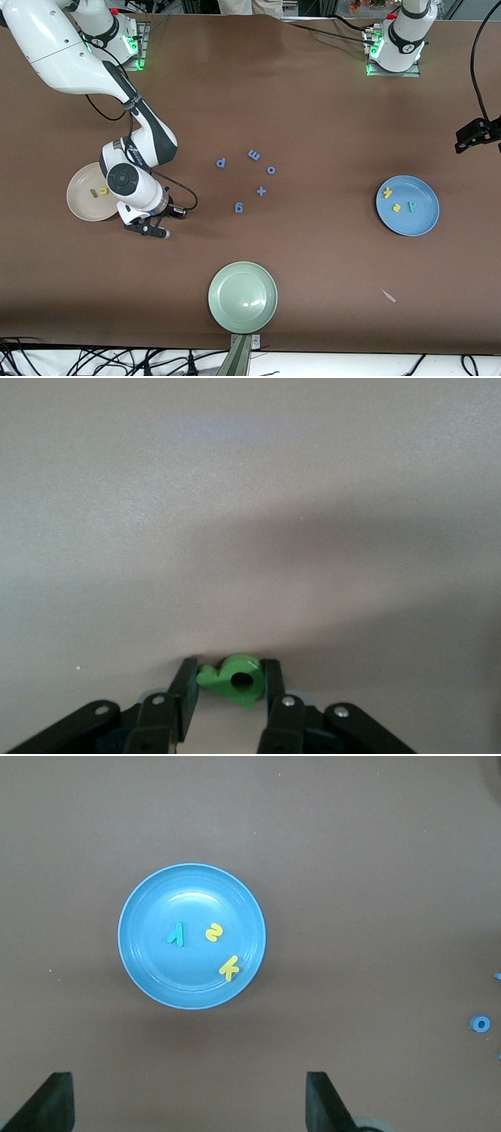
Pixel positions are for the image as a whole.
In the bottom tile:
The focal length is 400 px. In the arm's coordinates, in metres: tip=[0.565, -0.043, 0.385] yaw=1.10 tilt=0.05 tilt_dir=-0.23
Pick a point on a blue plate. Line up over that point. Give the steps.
Blue plate: at (146, 973)
Where the gripper would land: (205, 938)
Error right in the image ≈ -0.081 m
Error up in the image ≈ -0.046 m
Image right, in the arm's axes = (cos(yaw), sin(yaw)) = (cos(1.10), sin(1.10)) = (0.454, 0.891)
Image up, in the arm's axes = (-sin(yaw), cos(yaw)) = (-0.891, 0.454)
Move = error right · image right + error up · image up = -0.081 · (0.454, 0.891) + (-0.046) · (-0.891, 0.454) = (0.004, -0.093) m
Target = tip + move = (0.565, -0.043) + (0.004, -0.093) = (0.569, -0.136) m
Distance to move = √(0.004² + (-0.093)²) = 0.093 m
Lined up before the move (within 0.02 m)? 0.093 ≥ 0.02, so no
